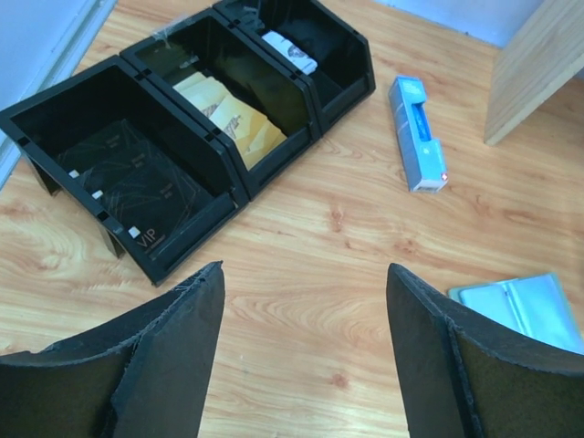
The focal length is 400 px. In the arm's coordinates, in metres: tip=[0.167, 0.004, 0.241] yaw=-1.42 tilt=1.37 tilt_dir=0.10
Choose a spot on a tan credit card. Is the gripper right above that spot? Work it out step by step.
Tan credit card: pixel (205, 95)
Going straight down, the gripper lands at: (237, 359)
Gap right in the image ≈ -0.064 m
Gap up in the image ≈ 0.287 m
Image right, in the arm's axes = (cos(yaw), sin(yaw)) = (cos(-1.42), sin(-1.42)) = (0.150, -0.989)
Image up, in the arm's axes = (-sin(yaw), cos(yaw)) = (0.989, 0.150)
Move = gap right × image right + gap up × image up = -0.064 × (0.150, -0.989) + 0.287 × (0.989, 0.150) = (0.274, 0.106) m
Target = tip + move = (0.167, 0.004) + (0.274, 0.106) = (0.441, 0.110) m
Length of the move = √(0.274² + 0.106²) = 0.294 m
Lined up (within 0.02 m)? 0.294 ≥ 0.02, so no
